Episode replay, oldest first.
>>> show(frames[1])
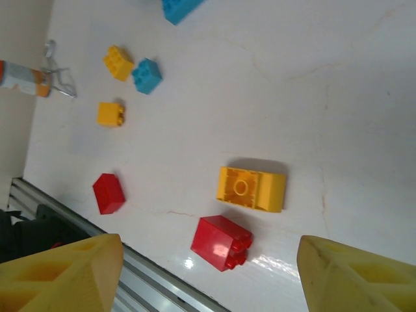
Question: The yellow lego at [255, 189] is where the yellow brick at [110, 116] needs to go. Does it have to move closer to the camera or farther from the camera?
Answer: closer

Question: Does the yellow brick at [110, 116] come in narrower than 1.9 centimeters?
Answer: no

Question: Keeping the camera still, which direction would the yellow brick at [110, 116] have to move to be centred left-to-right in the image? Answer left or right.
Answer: right

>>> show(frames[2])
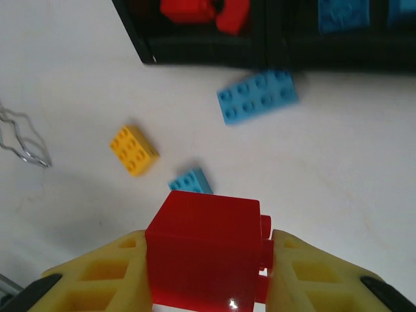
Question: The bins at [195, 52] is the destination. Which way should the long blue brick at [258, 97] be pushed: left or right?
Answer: left

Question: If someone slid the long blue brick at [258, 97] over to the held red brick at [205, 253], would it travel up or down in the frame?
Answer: down

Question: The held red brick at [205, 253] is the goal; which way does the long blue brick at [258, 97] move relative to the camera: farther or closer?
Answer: closer

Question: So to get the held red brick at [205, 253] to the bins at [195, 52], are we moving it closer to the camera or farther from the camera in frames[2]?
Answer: farther

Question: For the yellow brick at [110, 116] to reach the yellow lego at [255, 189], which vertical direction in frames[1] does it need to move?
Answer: down

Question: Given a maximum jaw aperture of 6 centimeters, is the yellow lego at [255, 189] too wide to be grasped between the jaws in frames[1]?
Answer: no

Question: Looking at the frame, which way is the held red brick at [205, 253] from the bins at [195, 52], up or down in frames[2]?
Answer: down

